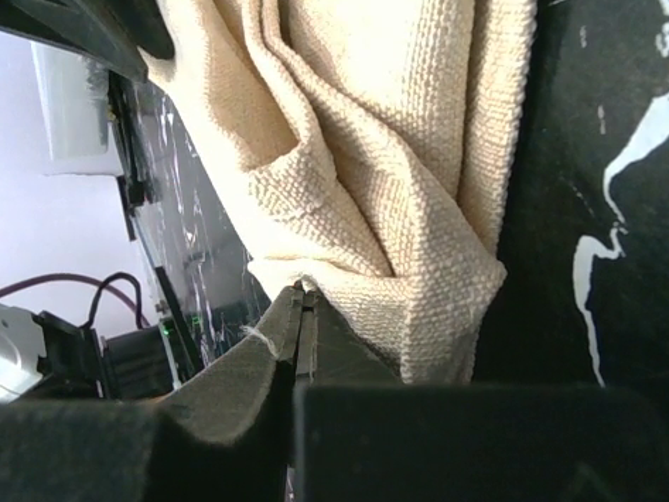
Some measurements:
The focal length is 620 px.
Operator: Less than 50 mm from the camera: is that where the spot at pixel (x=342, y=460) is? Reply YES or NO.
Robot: YES
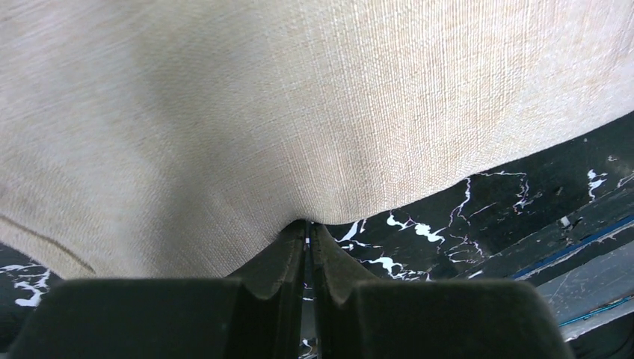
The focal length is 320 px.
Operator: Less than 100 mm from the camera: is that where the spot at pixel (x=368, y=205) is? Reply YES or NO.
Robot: NO
